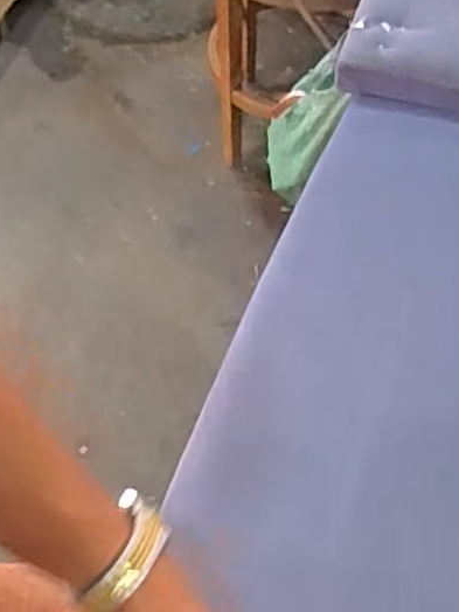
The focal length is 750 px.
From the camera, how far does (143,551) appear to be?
368 millimetres

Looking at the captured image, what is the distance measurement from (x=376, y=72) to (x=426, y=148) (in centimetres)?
10.6

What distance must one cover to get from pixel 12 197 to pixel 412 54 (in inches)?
47.64

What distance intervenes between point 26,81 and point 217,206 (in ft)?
2.29

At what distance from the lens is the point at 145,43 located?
2.06 metres

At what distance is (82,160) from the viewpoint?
6.049 feet

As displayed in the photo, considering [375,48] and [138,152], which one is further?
[138,152]

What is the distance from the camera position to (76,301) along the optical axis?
160.0 cm

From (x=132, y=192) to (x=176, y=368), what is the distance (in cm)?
49.9

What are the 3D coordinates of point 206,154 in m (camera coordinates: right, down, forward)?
(-0.056, -0.367, 1.808)

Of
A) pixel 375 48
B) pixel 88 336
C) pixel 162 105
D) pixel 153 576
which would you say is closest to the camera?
pixel 153 576

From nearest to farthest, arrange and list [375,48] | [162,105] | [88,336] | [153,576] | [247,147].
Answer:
1. [153,576]
2. [375,48]
3. [88,336]
4. [247,147]
5. [162,105]

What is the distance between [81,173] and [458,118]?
1.22 m

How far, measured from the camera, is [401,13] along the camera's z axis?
808 mm

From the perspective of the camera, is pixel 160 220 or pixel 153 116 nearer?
pixel 160 220

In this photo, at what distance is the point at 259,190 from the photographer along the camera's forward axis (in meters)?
1.69

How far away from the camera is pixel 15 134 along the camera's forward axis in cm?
188.3

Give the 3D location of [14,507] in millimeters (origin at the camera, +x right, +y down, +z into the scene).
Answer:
(-95, 89, 343)

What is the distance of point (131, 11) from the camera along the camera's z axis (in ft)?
6.82

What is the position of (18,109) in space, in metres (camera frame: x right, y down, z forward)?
(-0.537, -0.503, 1.925)

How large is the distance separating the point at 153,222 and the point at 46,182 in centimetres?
29.4

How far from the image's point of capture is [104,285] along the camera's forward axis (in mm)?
1608

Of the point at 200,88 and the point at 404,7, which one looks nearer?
the point at 404,7
